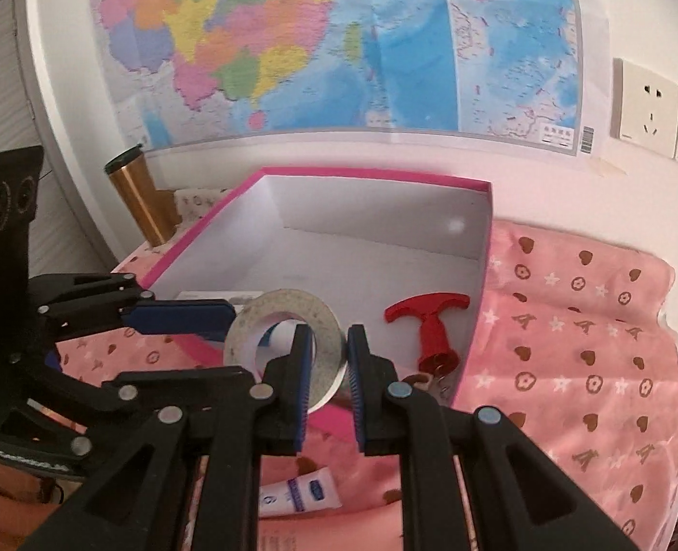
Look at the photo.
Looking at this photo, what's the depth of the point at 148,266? 45.5 centimetres
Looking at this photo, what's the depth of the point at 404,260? 35.0 centimetres
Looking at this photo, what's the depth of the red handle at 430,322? 25.8 centimetres
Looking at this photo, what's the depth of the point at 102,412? 6.4 centimetres
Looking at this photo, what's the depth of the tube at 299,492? 18.0 centimetres
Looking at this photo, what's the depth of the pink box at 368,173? 31.4 centimetres
